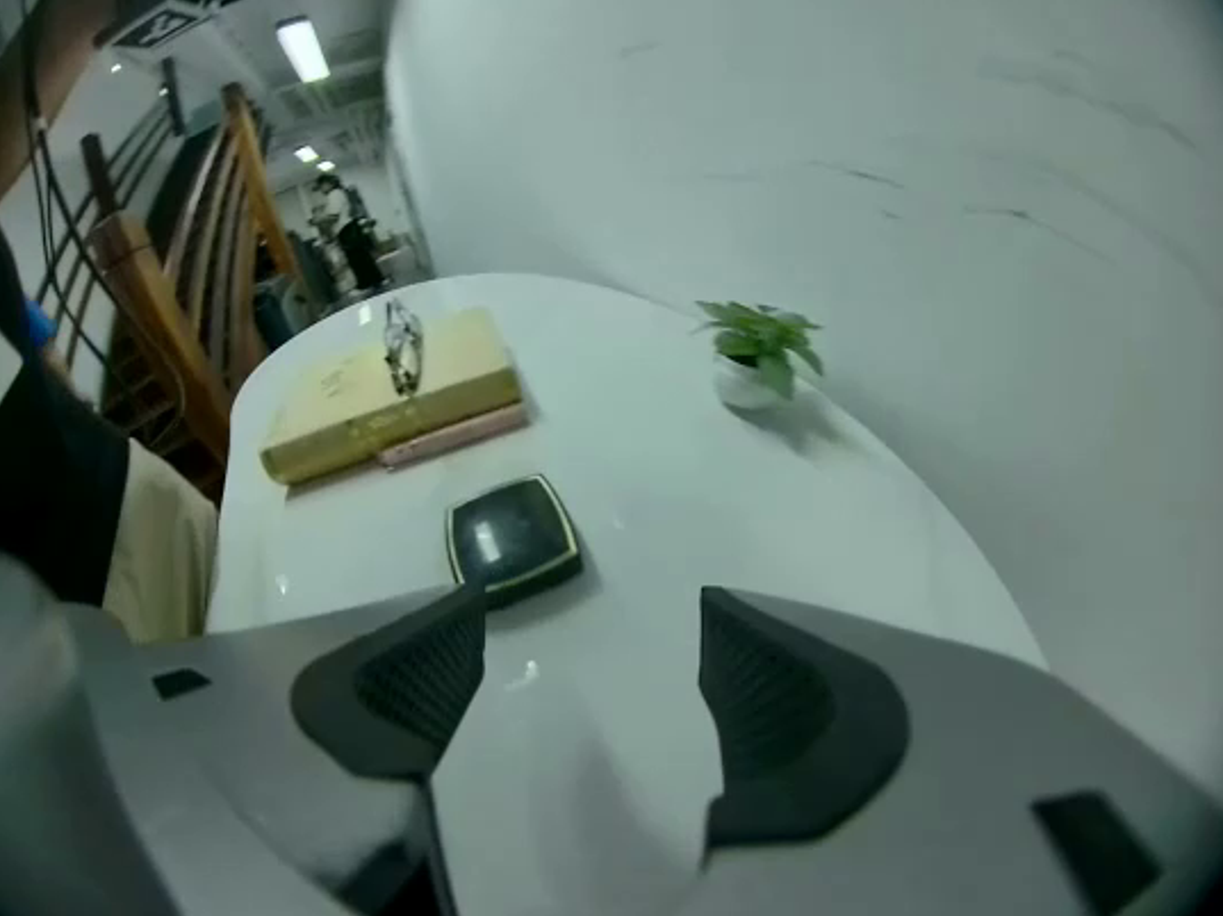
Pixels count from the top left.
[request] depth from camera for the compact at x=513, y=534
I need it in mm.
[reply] 179 mm.
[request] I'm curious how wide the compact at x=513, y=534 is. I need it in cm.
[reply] 6.7 cm.
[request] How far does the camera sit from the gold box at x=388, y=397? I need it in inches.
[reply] 9.9 in.
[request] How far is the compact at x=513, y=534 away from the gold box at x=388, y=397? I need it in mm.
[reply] 157 mm.
